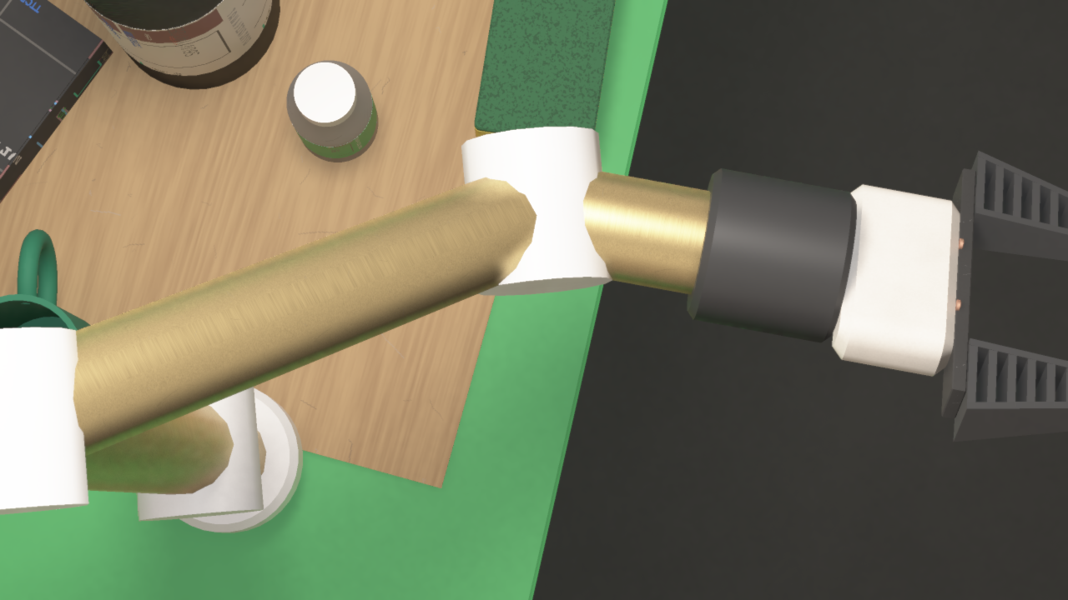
**Question:** Is point x=16, y=88 more remote from the camera than point x=365, y=335? Answer yes or no.
**Answer:** yes

**Question:** Give me the direct distance from point x=365, y=335 to the bottle at pixel x=332, y=111. No need to be exact.
**Answer:** 0.3 m

**Question:** Say the depth of the bottle at pixel x=332, y=111. No need to be exact.
**Answer:** 1.3 m

**Question:** What is the true 3D distance from point x=1022, y=412 to point x=16, y=88? No need to be exact.
**Answer:** 0.6 m

**Question:** How far off is point x=187, y=423 from whoever took this picture? No need to be exact.
**Answer:** 1.1 m

